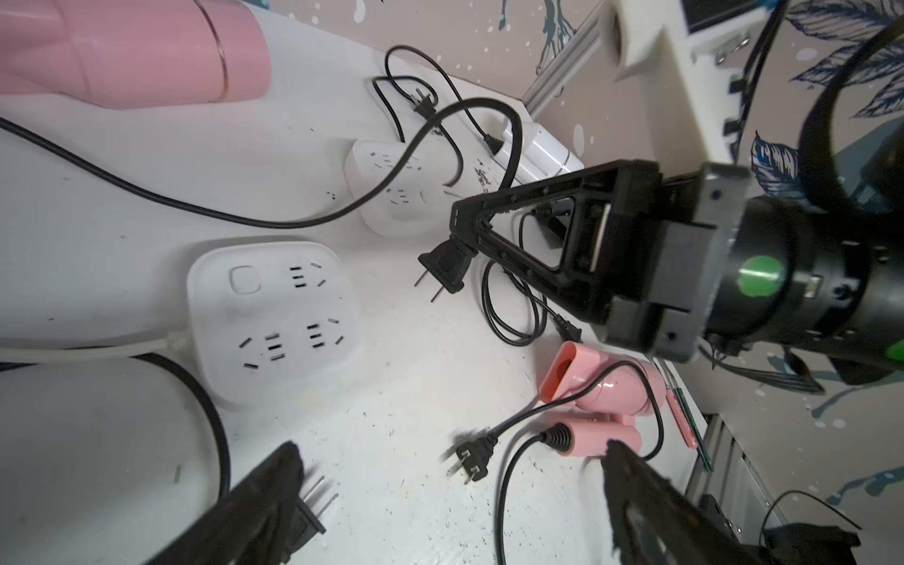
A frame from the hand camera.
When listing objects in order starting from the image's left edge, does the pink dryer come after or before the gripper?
before

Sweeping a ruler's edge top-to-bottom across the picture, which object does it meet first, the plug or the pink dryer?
the pink dryer

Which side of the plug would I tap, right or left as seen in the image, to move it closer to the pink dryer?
right

